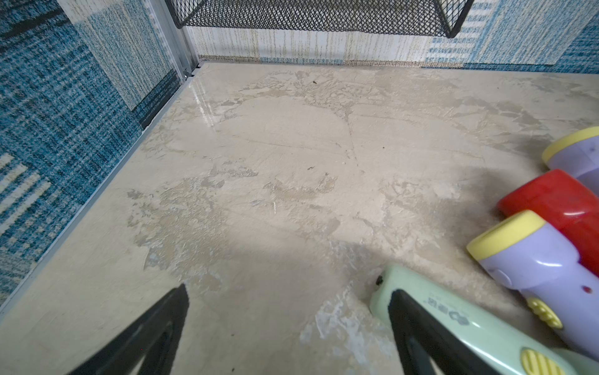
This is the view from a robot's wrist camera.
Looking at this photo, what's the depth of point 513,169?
208 mm
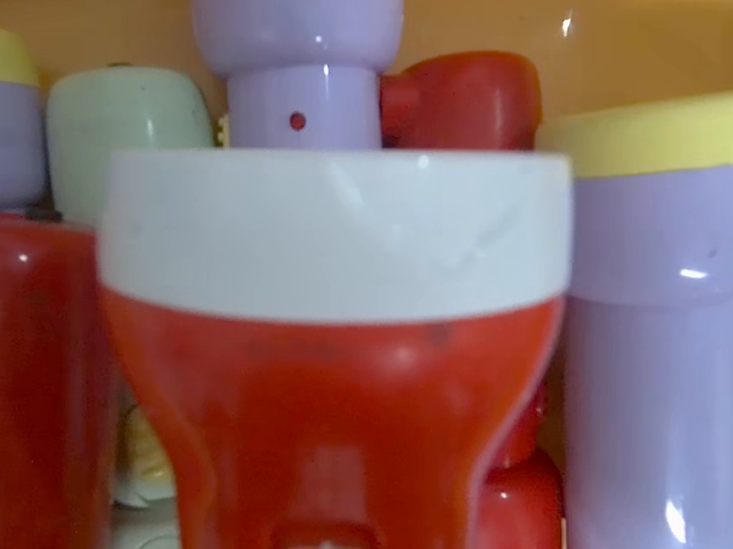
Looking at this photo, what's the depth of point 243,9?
122 mm
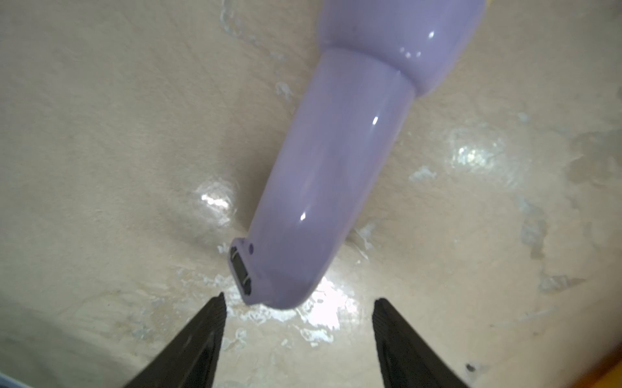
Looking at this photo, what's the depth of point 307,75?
93 mm
